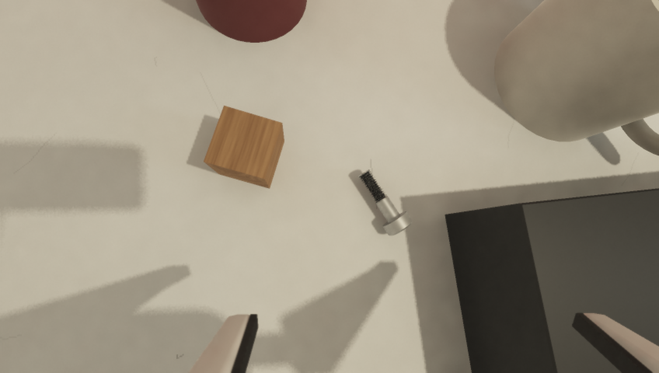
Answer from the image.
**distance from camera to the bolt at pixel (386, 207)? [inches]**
6.3 inches

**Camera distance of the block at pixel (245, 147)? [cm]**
13.9 centimetres

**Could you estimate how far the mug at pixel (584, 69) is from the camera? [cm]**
14.1 centimetres

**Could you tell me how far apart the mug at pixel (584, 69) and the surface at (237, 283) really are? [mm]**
200 millimetres

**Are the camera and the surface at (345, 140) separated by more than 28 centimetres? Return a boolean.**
false

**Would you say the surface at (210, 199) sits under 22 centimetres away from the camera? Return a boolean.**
true

